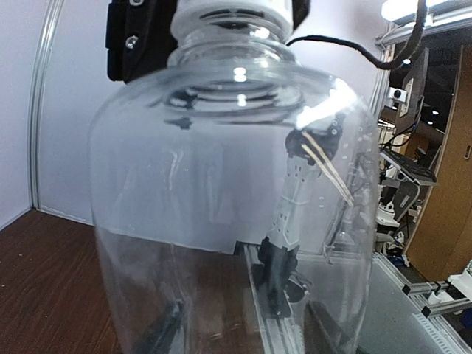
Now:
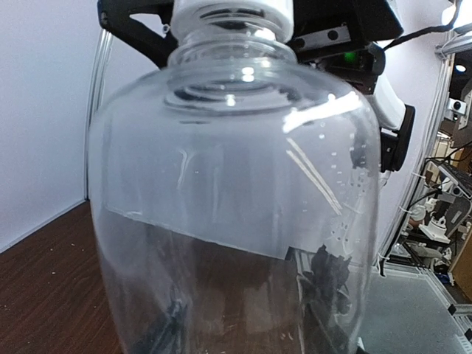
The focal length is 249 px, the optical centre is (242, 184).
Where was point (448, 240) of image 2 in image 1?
[398, 224]
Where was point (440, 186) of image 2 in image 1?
[384, 173]
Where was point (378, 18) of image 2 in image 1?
moved
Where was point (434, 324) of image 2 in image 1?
[390, 305]
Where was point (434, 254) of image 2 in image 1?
[385, 238]
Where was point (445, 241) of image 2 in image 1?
[395, 225]
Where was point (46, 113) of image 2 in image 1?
out of view
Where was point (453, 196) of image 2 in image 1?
[398, 181]
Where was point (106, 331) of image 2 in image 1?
[59, 340]
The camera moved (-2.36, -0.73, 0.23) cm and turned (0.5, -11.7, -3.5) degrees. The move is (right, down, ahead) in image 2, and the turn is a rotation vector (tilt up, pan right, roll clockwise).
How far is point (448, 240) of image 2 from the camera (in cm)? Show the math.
In image 1: (398, 224)
Lens distortion: too large to triangulate
Estimated depth ≈ 98.3 cm
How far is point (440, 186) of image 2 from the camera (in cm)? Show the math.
In image 1: (384, 173)
Lens distortion: too large to triangulate
Estimated depth ≈ 62.2 cm
